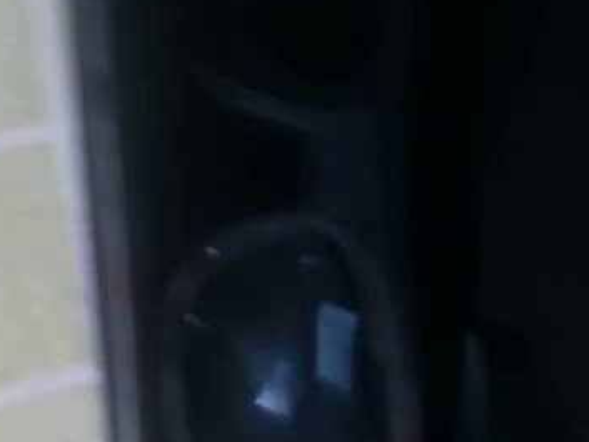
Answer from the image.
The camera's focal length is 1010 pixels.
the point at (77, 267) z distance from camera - 17.7 cm
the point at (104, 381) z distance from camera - 18.5 cm
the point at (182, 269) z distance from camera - 16.4 cm
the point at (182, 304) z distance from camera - 16.5 cm
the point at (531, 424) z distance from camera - 9.2 cm
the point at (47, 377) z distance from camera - 18.2 cm
